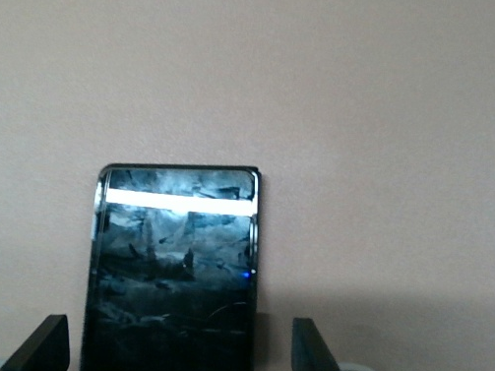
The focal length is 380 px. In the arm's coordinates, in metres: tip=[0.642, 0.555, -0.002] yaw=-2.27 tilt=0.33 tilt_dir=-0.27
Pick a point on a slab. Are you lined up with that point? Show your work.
Slab: at (172, 286)
Going straight down, the gripper lands at: (184, 327)
Gap right in the image ≈ -0.003 m
Gap up in the image ≈ 0.018 m
Image right, in the arm's axes = (cos(yaw), sin(yaw)) = (cos(-2.27), sin(-2.27)) = (-0.644, -0.765)
Image up, in the arm's axes = (-sin(yaw), cos(yaw)) = (0.765, -0.644)
Move = gap right × image right + gap up × image up = -0.003 × (-0.644, -0.765) + 0.018 × (0.765, -0.644) = (0.016, -0.009) m
Target = tip + move = (0.642, 0.555) + (0.016, -0.009) = (0.658, 0.546) m
Distance to move = √(0.016² + (-0.009)²) = 0.018 m
Lined up (within 0.02 m)? 0.018 < 0.02, so yes
